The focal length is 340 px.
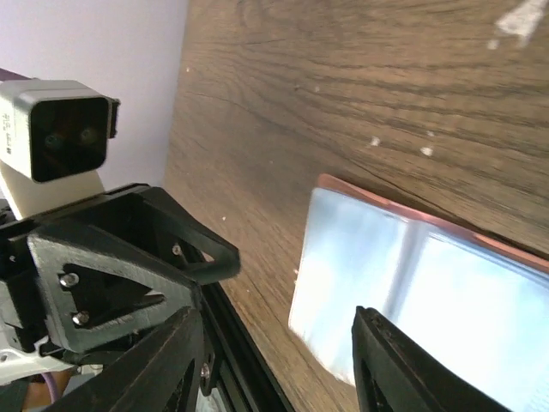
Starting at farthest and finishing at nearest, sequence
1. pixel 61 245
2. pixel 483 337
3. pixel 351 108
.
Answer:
pixel 351 108 > pixel 61 245 > pixel 483 337

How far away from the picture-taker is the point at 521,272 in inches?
4.53

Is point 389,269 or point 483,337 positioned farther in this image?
point 389,269

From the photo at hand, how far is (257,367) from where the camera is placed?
0.29 metres

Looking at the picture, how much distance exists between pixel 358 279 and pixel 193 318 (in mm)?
110

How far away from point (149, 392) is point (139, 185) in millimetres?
175

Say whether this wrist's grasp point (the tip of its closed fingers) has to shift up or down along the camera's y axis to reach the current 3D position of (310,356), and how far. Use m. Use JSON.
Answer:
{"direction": "down", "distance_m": 0.068}

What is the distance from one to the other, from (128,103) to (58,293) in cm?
49.6

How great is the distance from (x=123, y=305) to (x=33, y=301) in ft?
0.14

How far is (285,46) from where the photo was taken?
265 millimetres

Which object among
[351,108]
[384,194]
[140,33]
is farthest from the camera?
[140,33]

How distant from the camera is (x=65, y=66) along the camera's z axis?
515 mm

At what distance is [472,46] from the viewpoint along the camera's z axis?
0.14 m

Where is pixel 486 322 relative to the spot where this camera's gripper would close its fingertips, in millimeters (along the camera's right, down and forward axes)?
(78, 9, 28)

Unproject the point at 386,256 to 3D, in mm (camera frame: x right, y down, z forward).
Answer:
(55, 24, 162)

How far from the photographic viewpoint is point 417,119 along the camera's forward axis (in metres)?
0.16

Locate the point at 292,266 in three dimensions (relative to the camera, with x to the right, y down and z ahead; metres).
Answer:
(0.015, 0.045, 0.247)

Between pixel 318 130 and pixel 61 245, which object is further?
pixel 318 130

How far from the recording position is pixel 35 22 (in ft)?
1.57

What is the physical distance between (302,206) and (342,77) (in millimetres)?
89

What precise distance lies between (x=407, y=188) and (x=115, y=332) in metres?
0.16

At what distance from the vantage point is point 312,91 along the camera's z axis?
9.15 inches

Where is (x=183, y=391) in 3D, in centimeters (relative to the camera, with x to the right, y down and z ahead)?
(-2.2, 4.6, 8.2)

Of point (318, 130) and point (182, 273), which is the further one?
point (318, 130)

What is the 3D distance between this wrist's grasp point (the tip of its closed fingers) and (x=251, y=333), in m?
0.22

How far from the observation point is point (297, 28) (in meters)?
0.25

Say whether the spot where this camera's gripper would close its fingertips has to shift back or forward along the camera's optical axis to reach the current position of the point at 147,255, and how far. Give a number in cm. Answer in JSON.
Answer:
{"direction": "forward", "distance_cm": 5.7}
